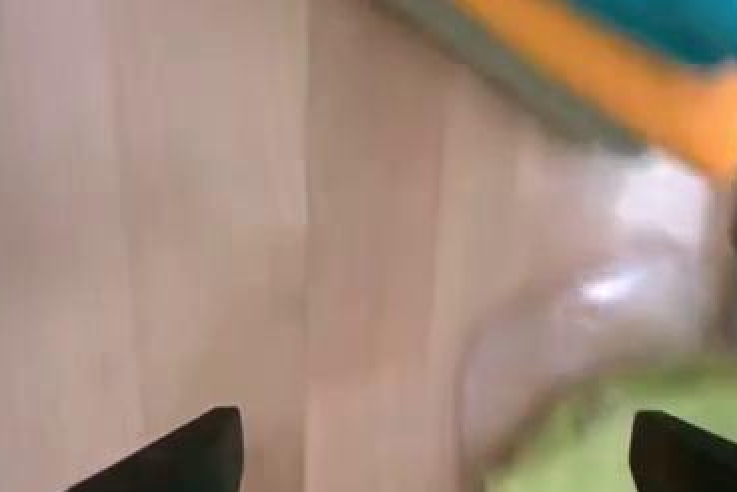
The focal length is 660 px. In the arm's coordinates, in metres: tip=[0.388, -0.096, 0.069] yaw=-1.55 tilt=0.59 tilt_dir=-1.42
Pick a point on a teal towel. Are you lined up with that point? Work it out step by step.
Teal towel: pixel (708, 15)
Where the gripper would land: (258, 320)
Error right in the image ≈ 0.088 m
Error up in the image ≈ 0.076 m
Image right, in the arm's axes = (cos(yaw), sin(yaw)) = (cos(-1.55), sin(-1.55)) = (0.021, -1.000)
Image up, in the arm's axes = (-sin(yaw), cos(yaw)) = (1.000, 0.021)
Move = error right · image right + error up · image up = 0.088 · (0.021, -1.000) + 0.076 · (1.000, 0.021) = (0.078, -0.086) m
Target = tip + move = (0.388, -0.096) + (0.078, -0.086) = (0.466, -0.182) m
Length of the move = √(0.078² + (-0.086)²) = 0.116 m
Lined up (within 0.02 m)? 0.116 ≥ 0.02, so no
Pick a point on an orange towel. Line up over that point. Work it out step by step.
Orange towel: pixel (686, 107)
Where the gripper would land: (258, 320)
Error right in the image ≈ 0.110 m
Error up in the image ≈ 0.057 m
Image right, in the arm's axes = (cos(yaw), sin(yaw)) = (cos(-1.55), sin(-1.55)) = (0.021, -1.000)
Image up, in the arm's axes = (-sin(yaw), cos(yaw)) = (1.000, 0.021)
Move = error right · image right + error up · image up = 0.110 · (0.021, -1.000) + 0.057 · (1.000, 0.021) = (0.059, -0.109) m
Target = tip + move = (0.388, -0.096) + (0.059, -0.109) = (0.447, -0.205) m
Length of the move = √(0.059² + (-0.109)²) = 0.124 m
Lined up to begin with (within 0.02 m)? 0.124 ≥ 0.02, so no
